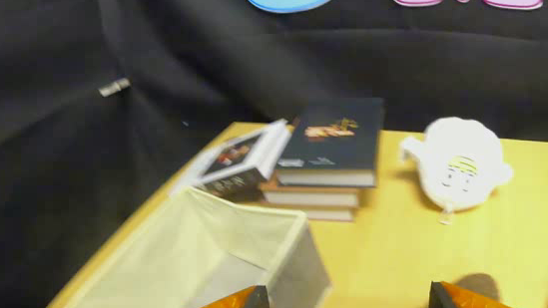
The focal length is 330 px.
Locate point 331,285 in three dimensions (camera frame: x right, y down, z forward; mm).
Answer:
(77, 222, 441)

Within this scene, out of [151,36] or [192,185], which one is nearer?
[192,185]

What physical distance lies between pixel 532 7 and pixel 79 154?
52.98 inches

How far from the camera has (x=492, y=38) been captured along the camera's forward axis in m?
0.61

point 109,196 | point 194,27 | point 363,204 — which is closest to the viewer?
point 363,204

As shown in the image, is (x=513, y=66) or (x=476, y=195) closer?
(x=476, y=195)

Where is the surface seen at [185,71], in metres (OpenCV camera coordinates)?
(-0.301, -0.305, 1.020)

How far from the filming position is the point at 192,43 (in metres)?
0.94

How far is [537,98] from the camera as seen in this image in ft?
2.12

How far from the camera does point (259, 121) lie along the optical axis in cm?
104.5

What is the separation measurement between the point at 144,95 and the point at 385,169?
0.86 metres

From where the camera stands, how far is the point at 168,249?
0.42 m

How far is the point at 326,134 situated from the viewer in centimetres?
61.0

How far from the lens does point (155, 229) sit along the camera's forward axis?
39.8 cm

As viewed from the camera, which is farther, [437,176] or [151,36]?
[151,36]

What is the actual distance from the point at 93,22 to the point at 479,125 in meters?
1.19

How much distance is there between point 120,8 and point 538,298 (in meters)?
1.35

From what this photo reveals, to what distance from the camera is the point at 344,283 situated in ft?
1.44

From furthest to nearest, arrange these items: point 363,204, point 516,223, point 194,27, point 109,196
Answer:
point 109,196 → point 194,27 → point 363,204 → point 516,223

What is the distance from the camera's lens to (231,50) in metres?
0.91

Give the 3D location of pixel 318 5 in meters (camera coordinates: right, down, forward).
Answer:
(0.094, -0.432, 0.746)

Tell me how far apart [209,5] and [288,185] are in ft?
2.18

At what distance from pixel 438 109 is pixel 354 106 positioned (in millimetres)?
276
